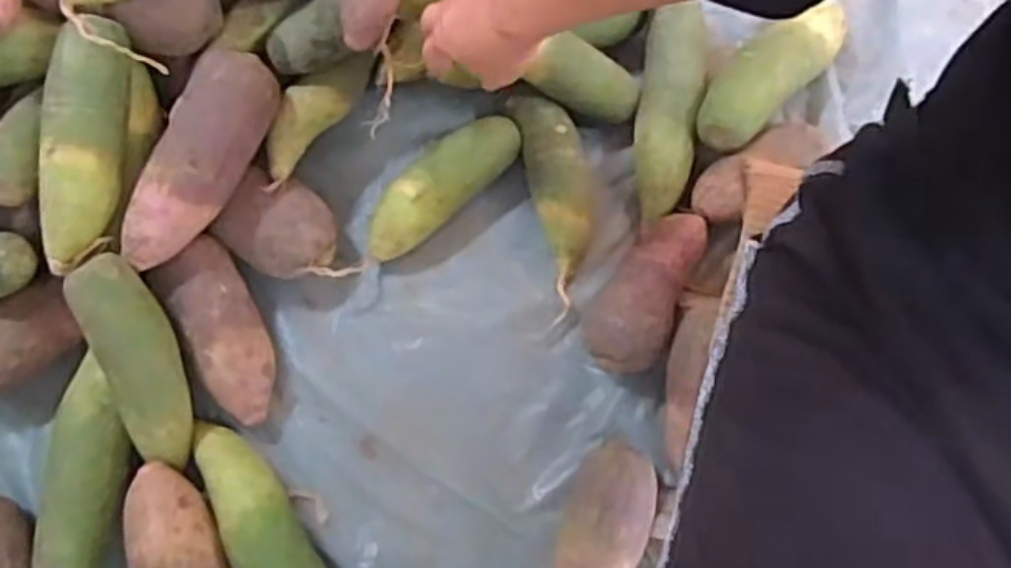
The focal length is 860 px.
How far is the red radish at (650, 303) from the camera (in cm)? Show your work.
Opposite edges: (697, 215), (601, 366)
Physical size ≈ 14.4 cm
Size in the image = √((697 - 601)² + (366 - 215)²) = 179 px
Distance = focal length × physical size / size in the image = 860 × 14.4 / 179 = 69.2 cm
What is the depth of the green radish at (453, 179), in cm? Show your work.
Opposite edges: (367, 249), (513, 122)
Physical size ≈ 16.3 cm
Size in the image = √((513 - 367)² + (249 - 122)²) = 194 px
Distance = focal length × physical size / size in the image = 860 × 16.3 / 194 = 72.3 cm
